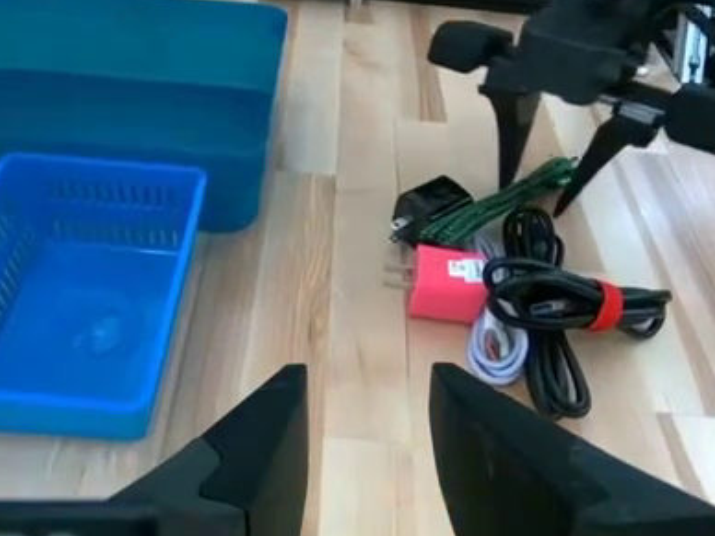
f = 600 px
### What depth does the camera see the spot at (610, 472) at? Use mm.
About 67 millimeters.

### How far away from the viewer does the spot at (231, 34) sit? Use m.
About 0.459 meters.

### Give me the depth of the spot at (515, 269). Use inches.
About 12.2 inches.

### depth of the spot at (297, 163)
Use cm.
About 43.4 centimeters.

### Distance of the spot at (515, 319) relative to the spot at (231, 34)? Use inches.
About 12.2 inches.

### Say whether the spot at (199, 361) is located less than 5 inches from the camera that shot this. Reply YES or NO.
NO.

